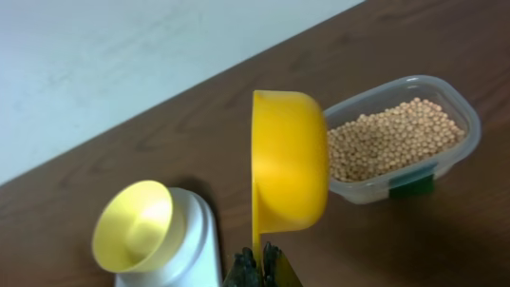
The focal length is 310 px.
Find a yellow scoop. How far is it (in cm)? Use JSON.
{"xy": [289, 126], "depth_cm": 10.0}
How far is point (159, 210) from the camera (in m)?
0.411
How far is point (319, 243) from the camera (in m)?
0.354
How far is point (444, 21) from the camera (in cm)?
46.6
